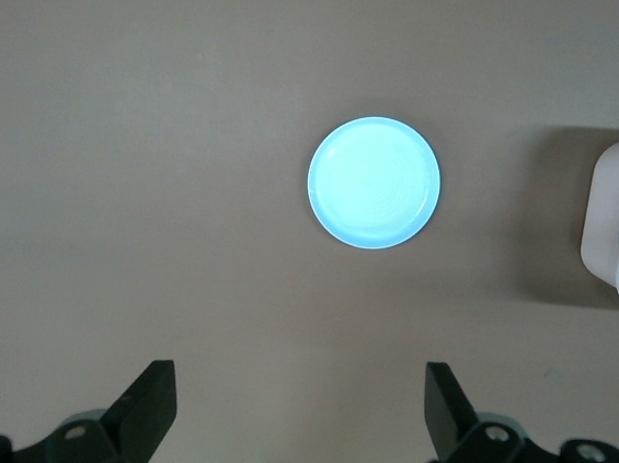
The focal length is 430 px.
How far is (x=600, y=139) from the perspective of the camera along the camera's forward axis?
1.878 ft

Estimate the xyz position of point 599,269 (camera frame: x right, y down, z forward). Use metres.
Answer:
(0.385, 0.051, 0.545)

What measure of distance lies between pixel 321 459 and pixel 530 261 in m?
0.456

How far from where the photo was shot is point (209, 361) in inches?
26.91

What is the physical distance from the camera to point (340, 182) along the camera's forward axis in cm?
60.7

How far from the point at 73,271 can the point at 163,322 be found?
16.2cm

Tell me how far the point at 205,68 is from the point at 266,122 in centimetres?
11.6

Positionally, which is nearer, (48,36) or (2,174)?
(48,36)

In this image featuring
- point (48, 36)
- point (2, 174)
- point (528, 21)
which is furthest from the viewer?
point (2, 174)

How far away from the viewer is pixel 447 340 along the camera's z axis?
641 mm

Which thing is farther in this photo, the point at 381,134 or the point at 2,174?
the point at 2,174

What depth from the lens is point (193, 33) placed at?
0.604 meters

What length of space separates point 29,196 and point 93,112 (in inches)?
6.68

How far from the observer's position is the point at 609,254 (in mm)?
504

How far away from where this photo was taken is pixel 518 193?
59.6cm

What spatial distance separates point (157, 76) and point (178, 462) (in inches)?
24.41

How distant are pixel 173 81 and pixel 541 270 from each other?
1.985 feet

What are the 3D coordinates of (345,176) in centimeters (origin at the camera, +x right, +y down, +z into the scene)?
(5.2, -7.8, 60.5)

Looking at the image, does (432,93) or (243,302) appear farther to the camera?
(243,302)

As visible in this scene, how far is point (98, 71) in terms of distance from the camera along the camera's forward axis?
626 mm

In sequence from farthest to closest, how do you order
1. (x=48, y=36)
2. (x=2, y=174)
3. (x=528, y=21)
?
(x=2, y=174) > (x=48, y=36) > (x=528, y=21)

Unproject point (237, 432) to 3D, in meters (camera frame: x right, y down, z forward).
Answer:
(-0.118, 0.329, 0.699)

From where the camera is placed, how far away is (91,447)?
0.102 meters
